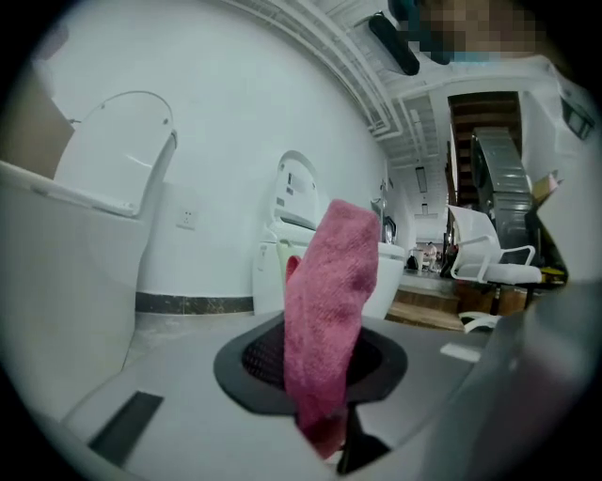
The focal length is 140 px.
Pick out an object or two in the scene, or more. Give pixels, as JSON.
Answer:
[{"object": "cloth", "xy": [325, 310]}]

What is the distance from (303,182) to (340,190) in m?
0.57

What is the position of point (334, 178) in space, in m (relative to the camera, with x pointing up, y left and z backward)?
(0.555, -0.294, -1.224)

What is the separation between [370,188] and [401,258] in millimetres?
1732

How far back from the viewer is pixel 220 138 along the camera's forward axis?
1.917 feet

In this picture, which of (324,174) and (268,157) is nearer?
(268,157)

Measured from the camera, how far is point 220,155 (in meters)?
0.60

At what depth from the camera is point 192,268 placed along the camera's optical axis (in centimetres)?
55.1

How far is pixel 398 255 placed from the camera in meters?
0.36

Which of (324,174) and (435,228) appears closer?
(324,174)

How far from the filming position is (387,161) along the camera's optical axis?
2412 mm

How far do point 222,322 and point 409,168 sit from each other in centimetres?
406.9

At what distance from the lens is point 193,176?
52.7cm

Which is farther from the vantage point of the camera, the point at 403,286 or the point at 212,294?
the point at 403,286

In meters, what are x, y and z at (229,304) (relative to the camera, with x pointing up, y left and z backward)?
(-0.347, 0.381, -0.667)

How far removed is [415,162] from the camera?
7.803 feet

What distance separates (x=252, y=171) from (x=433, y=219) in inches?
243.55

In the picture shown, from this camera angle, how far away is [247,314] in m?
0.71
